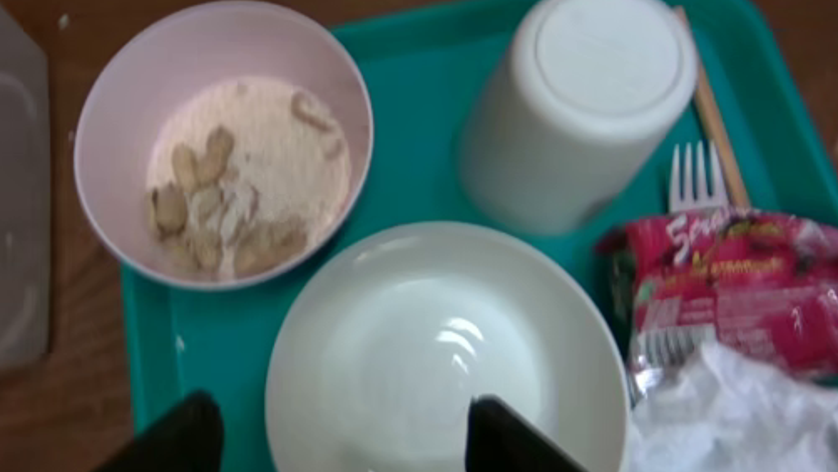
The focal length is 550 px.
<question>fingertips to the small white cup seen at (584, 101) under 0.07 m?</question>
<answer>nope</answer>
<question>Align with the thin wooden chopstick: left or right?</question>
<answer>right</answer>
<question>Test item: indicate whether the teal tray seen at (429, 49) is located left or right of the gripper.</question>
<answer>right</answer>
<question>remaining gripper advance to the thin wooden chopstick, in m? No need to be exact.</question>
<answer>0.16 m</answer>
